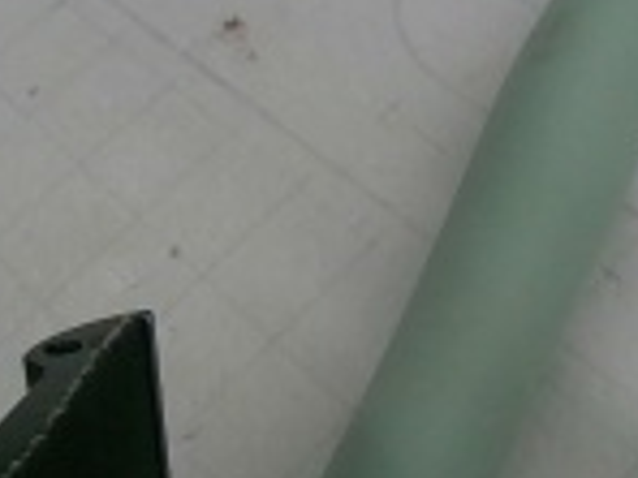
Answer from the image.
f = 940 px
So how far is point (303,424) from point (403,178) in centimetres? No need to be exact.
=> My estimate is 5 cm.
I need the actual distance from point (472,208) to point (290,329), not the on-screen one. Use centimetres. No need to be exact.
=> Roughly 4 cm.
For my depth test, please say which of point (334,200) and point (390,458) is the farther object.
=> Point (334,200) sits farther back.
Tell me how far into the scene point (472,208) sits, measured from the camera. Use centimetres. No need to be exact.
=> 14 cm.
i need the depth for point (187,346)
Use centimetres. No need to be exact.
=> Roughly 16 cm from the viewpoint.
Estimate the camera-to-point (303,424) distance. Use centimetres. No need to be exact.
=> Looks like 15 cm.
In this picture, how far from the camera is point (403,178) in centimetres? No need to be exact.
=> Point (403,178) sits about 17 cm away.
